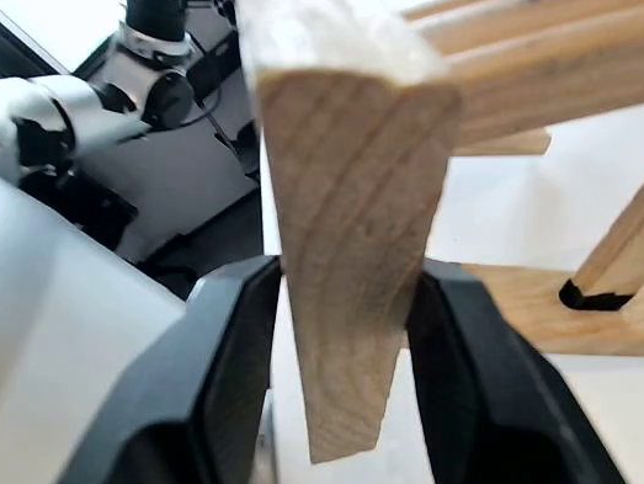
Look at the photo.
What's the depth of pixel (516,223) in this frame? [cm] Round it. Number only.

31

For this image, is the camera closer to pixel (244,452) or not, when compared with pixel (42,92)? Return a boolean.

True

Estimate the camera's range to pixel (355,398). [cm] Round it. Number only.

12

Depth of pixel (586,85) from the viewer? [cm] Round it. Number only.

7

In this photo, does pixel (315,308) lie less than 5.9 centimeters from the point the shot was taken from? Return a boolean.

False

How far is pixel (575,9) from where the picture was taken? [cm] Round it. Number only.

7

Any idea how far pixel (244,452) is from pixel (315,308)? [cm] Round it. Number only.

3

